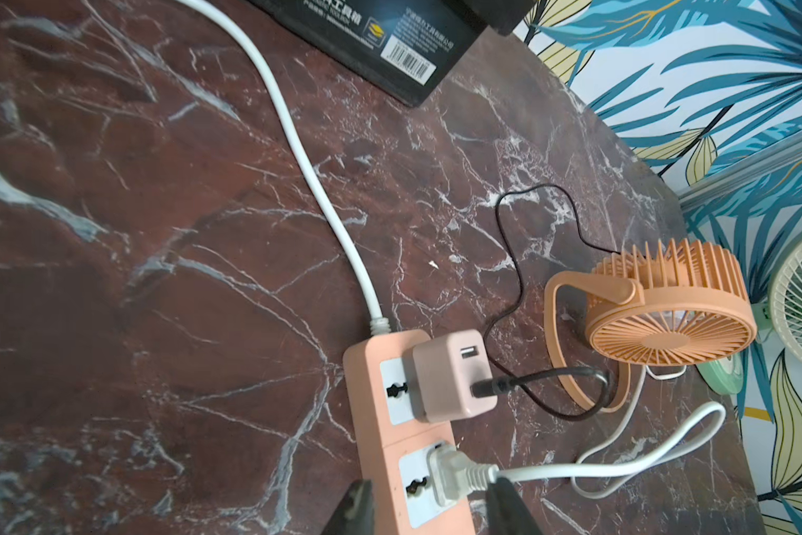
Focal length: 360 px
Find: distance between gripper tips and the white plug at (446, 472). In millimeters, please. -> Around 109 millimeters, I'd say.
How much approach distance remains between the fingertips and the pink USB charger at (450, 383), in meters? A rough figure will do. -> 0.08 meters from the fingertips.
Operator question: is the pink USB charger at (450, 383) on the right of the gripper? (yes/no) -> Yes.
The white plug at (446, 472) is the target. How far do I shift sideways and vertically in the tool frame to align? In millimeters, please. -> Shift 10 millimeters right and 83 millimeters down.
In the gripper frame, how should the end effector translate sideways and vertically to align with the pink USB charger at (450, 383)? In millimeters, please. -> It's 11 millimeters right and 32 millimeters down.
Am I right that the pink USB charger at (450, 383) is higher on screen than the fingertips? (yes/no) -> Yes.
